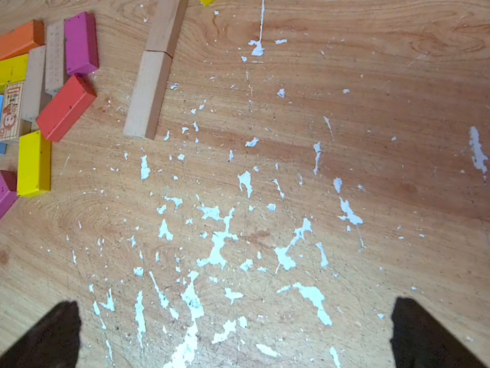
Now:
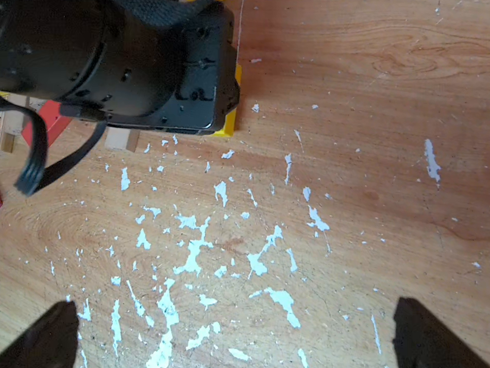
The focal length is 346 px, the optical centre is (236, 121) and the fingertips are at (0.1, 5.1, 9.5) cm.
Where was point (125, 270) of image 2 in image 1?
[148, 261]
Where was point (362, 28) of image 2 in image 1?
[399, 4]
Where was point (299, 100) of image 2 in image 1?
[328, 84]
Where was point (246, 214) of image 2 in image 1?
[272, 206]
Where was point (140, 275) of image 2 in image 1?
[163, 266]
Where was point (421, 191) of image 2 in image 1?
[466, 183]
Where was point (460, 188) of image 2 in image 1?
out of view
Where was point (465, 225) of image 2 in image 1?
out of view
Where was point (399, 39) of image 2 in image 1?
[441, 15]
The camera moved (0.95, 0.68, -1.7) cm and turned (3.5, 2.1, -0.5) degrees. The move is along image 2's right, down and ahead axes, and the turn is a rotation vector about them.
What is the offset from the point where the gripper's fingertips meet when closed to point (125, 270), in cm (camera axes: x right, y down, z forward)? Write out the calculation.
Match in image 1: (148, 261)
Lens distortion: small
Corrected for the turn = (148, 261) rotated by (-3.5, -2.1, 0.5) degrees = (130, 287)
Disparity in y = 287 - 270 = 17 px
Pixels from centre = 287 - 121 = 166 px
Depth = (focal length * move down - pixels from centre * move ahead) / disparity = (346 * 0.68 - 166 * (-1.7)) / 17 = (235.28 - (-282.2)) / 17 = 517.48 / 17 = 30.4 cm
Right of the camera ≈ -9.7 cm
Down from the camera ≈ 12.2 cm
Offset = (right, down, depth) - fingertips = (-9.7, 12.2, 30.4) - (0.1, 5.1, 9.5) = (-9.8, 7.1, 20.9) cm
Between the fingers? no
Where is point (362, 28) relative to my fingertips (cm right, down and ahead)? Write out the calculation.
Match in image 1: (399, 4)
Lens distortion: small
Corrected for the turn = (399, 4) rotated by (-3.5, -2.1, 0.5) degrees = (382, 30)
Disparity in x = 382 - 362 = 20 px
Pixels from centre = 382 - 236 = 146 px
Depth = (focal length * move right - pixels from centre * move ahead) / disparity = (346 * 0.95 - 146 * (-1.7)) / 20 = (328.7 - (-248.2)) / 20 = 576.9 / 20 = 28.8 cm
Right of the camera ≈ 10.5 cm
Down from the camera ≈ -7.2 cm
Offset = (right, down, depth) - fingertips = (10.5, -7.2, 28.8) - (0.1, 5.1, 9.5) = (10.4, -12.3, 19.3) cm
Between the fingers? no
